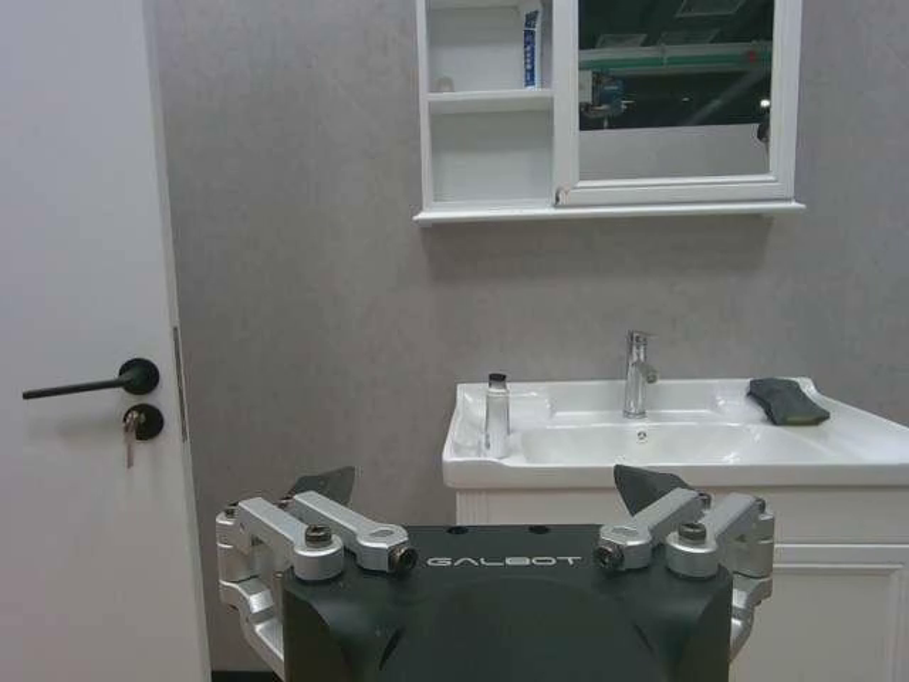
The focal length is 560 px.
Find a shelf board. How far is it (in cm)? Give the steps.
Pixel: (485, 100)
Endpoints: (429, 104), (551, 99)
Size in the image = √((551 - 429)² + (104 - 99)²) = 122 px
Actual size ≈ 25.6 cm
Distance from the camera = focal length × actual size / size in the image = 560 × 25.6 / 122 = 117.5 cm
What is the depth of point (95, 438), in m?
0.777
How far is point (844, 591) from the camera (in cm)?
87.0
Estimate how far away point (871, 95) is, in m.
1.195
